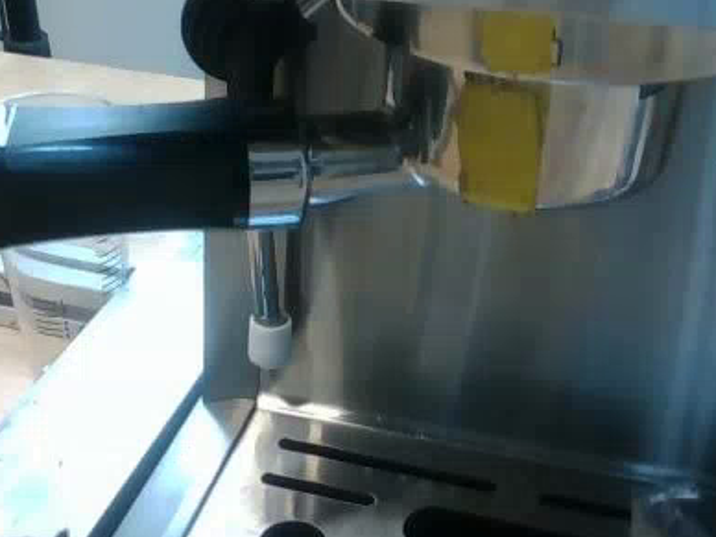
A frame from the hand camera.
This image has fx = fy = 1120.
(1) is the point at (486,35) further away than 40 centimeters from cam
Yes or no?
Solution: No.
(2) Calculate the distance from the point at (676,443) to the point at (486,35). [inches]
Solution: 7.0
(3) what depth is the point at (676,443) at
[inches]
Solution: 12.7
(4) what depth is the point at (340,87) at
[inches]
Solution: 11.8
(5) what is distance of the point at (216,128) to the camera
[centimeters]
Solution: 21.3
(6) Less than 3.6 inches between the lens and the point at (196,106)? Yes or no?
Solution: No.
